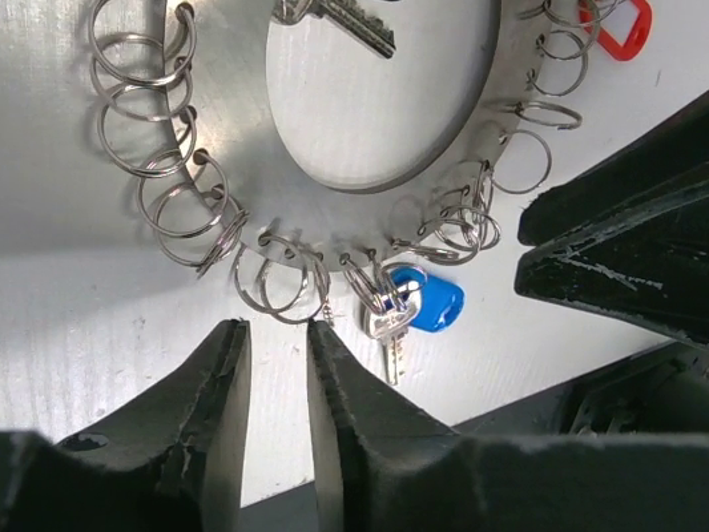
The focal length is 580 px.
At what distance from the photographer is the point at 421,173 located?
0.212 meters

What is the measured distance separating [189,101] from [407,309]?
0.122 m

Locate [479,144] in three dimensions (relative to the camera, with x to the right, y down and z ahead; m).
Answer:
(0.045, -0.045, 0.223)

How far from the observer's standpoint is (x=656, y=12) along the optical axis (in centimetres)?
25.6

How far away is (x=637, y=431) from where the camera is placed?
0.419 meters

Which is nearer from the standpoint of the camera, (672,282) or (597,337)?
(672,282)

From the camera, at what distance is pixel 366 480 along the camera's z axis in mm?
52

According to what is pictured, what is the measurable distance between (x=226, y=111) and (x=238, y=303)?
0.065m

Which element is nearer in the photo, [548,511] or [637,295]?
[548,511]

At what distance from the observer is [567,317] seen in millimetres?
326

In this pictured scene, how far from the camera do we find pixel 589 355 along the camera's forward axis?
0.371 meters

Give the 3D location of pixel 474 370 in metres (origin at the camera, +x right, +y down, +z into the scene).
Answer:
(0.057, 0.050, 0.295)

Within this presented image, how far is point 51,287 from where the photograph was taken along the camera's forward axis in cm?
14.7

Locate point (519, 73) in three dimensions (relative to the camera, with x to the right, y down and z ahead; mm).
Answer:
(59, -70, 219)

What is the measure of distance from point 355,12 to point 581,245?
0.091 meters

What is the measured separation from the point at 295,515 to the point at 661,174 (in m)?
0.196

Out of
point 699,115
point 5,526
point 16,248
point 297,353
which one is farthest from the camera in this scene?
point 297,353

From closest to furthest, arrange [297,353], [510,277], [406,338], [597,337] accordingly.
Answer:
1. [297,353]
2. [406,338]
3. [510,277]
4. [597,337]

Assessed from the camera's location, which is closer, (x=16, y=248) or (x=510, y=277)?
(x=16, y=248)

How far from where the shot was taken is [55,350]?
15.5 cm

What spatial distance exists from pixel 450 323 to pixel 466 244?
38 millimetres

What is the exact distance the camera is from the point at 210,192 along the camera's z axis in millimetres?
164
